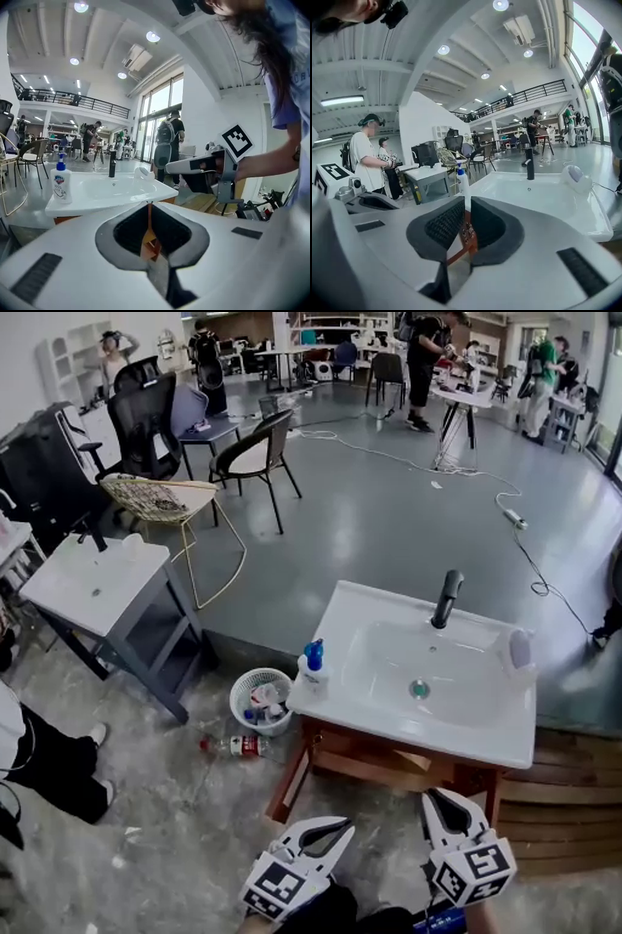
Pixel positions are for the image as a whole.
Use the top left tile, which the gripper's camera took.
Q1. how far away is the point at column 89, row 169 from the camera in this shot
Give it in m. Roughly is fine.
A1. around 2.1 m

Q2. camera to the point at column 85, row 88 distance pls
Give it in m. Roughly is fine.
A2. around 3.9 m

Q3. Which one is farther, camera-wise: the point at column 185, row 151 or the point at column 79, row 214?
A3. the point at column 185, row 151

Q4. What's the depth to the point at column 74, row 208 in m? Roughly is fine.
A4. around 0.2 m

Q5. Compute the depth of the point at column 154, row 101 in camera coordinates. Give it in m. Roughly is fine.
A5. around 4.6 m

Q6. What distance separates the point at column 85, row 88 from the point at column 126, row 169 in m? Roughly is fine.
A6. around 5.6 m

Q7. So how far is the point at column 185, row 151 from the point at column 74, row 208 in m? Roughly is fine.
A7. around 2.4 m

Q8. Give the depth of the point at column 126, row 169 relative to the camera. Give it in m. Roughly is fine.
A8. around 2.9 m

